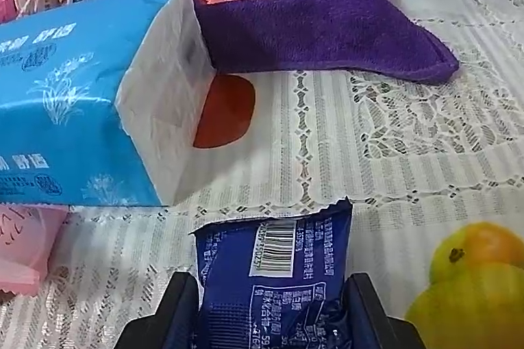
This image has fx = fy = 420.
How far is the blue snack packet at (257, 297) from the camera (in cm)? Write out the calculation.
Physical size ≈ 3.7 cm
Opposite edges: (203, 297), (340, 297)
Size in the image = 340 - 203 = 137 px
Distance from the camera = focal length * physical size / size in the image = 420 * 3.7 / 137 = 11.3 cm
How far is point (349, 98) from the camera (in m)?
0.19
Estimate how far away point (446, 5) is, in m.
0.23
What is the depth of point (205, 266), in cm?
12.0
